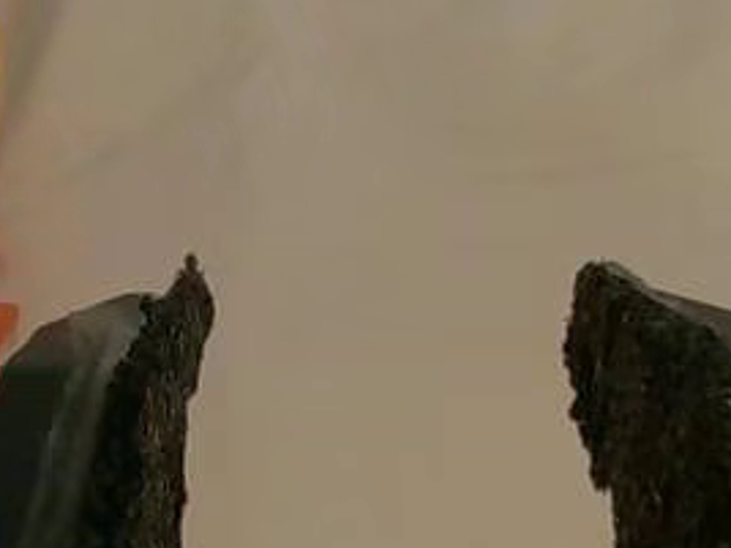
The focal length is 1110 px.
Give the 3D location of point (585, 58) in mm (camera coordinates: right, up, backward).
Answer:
(88, 88, -453)

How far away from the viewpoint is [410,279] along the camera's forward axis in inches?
16.03

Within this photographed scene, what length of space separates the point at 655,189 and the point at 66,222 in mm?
225

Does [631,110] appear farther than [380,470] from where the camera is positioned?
Yes

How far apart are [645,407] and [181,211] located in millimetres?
343

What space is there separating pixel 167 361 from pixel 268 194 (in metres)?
0.337

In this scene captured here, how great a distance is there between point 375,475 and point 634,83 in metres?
0.192

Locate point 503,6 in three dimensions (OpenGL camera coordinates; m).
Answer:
(0.058, 0.113, -0.468)

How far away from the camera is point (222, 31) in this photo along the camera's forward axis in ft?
1.521

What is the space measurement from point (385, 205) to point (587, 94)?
95mm

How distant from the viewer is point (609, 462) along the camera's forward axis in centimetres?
10.6

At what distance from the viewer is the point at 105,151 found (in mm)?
436

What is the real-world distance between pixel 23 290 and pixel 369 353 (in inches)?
5.22

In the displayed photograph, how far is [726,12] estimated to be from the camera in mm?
462

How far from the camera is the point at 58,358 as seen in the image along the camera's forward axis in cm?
8.0

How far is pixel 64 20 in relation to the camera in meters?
0.465

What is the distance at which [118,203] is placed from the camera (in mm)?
425

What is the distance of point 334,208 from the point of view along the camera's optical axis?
0.423 meters

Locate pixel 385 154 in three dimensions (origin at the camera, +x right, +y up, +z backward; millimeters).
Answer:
(7, 47, -433)

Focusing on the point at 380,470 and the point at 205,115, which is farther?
the point at 205,115
